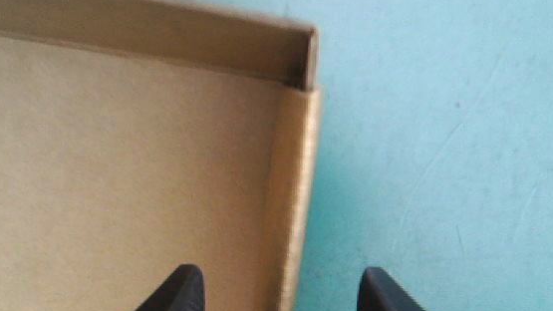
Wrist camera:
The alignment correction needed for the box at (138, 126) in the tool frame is 5.8cm left and 1.9cm up.
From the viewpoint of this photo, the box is 20.4cm away.
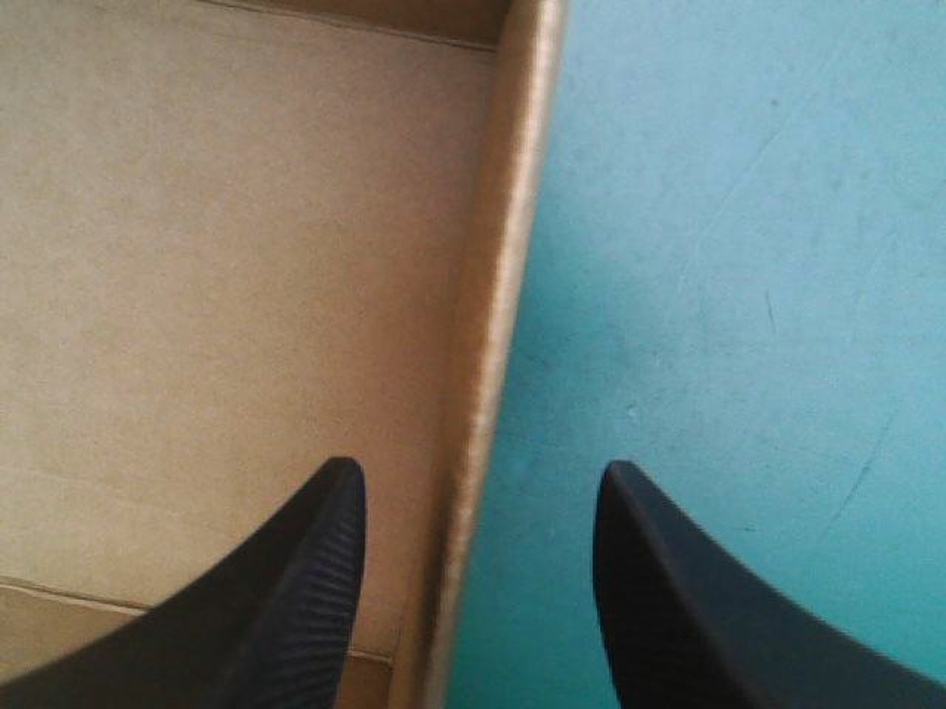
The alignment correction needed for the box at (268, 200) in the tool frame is 5.7cm left and 3.4cm up.
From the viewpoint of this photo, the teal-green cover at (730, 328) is 19.8cm away.
